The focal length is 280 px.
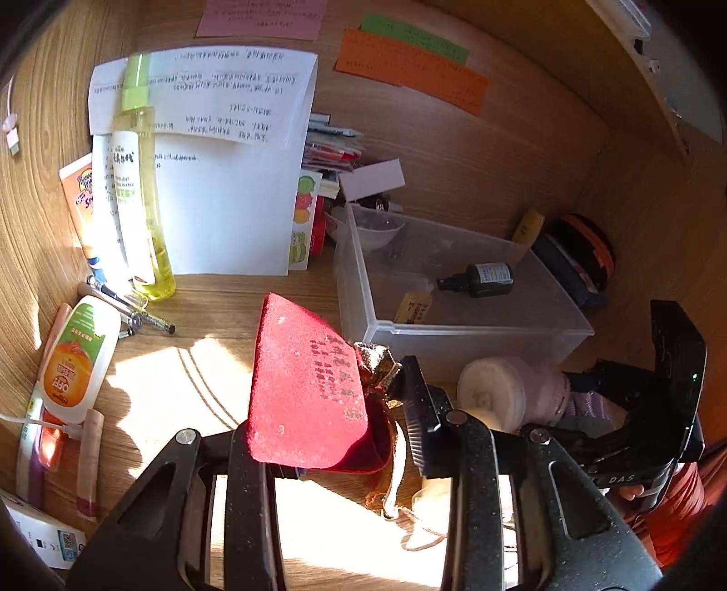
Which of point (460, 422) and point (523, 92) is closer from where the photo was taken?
point (460, 422)

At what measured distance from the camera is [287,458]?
6.5 centimetres

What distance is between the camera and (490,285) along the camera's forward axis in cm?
30.1

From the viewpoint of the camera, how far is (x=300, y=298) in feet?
0.878

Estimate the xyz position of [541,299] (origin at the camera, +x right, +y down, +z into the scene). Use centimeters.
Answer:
(22.3, 0.6, 30.1)

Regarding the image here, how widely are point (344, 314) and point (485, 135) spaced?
0.339 m

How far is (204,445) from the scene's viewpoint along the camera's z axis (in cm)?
6.9

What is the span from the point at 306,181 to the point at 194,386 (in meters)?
0.198

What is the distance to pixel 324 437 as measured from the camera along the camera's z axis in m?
0.075

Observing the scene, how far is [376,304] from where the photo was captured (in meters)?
0.285

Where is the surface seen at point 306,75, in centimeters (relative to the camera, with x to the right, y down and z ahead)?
(-3.4, -13.0, 12.6)

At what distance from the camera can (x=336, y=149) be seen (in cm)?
21.9

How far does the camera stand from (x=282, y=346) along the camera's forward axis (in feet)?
0.295

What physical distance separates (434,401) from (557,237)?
0.517 meters

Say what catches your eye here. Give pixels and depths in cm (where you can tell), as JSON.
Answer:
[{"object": "yellow spray bottle", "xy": [141, 191], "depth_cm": 15.1}, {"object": "small wooden block", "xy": [411, 308], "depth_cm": 24.4}, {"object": "dark dropper bottle", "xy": [482, 280], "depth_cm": 30.1}, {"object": "red velvet pouch", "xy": [305, 382], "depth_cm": 8.4}, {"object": "clear plastic bin", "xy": [455, 328]}]

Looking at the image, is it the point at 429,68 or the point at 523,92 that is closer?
the point at 429,68

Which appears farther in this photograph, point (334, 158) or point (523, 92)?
point (523, 92)

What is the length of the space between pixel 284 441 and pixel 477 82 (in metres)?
0.433
